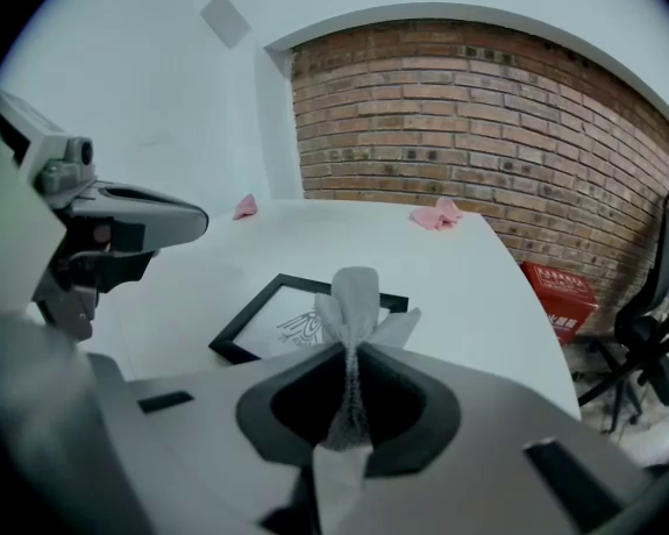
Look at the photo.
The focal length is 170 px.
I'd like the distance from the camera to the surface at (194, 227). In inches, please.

4.9 in

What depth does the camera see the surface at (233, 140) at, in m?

0.588 m

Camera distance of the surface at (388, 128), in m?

0.525 m

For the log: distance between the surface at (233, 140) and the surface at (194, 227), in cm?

75.2 cm

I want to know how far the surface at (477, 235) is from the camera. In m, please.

0.275 m

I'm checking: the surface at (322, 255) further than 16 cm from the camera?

Yes

